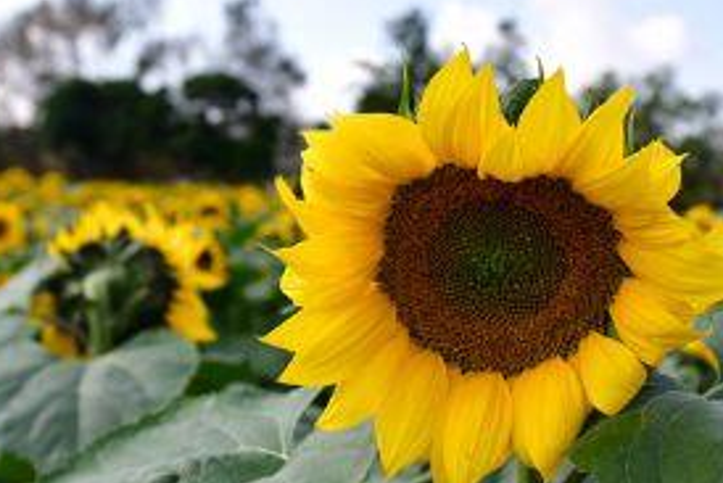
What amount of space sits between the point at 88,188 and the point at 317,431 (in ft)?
38.6

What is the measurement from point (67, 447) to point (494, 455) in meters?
1.14

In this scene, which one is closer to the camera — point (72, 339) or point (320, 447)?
point (320, 447)

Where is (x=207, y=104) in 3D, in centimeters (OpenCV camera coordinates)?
(-456, -411, 3308)

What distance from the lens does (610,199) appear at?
38.6 inches

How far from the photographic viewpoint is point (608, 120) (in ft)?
3.07

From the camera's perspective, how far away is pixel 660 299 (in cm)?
101

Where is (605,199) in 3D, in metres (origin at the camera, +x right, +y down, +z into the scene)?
(0.23, -0.04, 0.98)

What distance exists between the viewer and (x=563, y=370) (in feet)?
3.38

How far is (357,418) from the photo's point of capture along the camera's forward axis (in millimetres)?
1076

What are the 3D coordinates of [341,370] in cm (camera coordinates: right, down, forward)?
(-2, 13, 109)

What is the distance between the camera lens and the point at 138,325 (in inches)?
107

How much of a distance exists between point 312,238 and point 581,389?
302 mm

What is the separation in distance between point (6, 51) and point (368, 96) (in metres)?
53.2

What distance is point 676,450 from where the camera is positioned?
2.88 feet

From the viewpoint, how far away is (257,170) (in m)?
26.8

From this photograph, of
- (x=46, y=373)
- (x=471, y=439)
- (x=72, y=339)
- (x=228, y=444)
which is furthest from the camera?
(x=72, y=339)

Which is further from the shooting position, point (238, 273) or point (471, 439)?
point (238, 273)

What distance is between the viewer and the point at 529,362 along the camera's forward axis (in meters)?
1.05

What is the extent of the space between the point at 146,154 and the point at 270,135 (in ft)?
35.3

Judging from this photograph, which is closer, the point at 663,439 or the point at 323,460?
the point at 663,439

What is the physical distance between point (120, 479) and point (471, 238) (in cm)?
47

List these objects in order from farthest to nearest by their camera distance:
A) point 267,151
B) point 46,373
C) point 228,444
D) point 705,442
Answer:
1. point 267,151
2. point 46,373
3. point 228,444
4. point 705,442
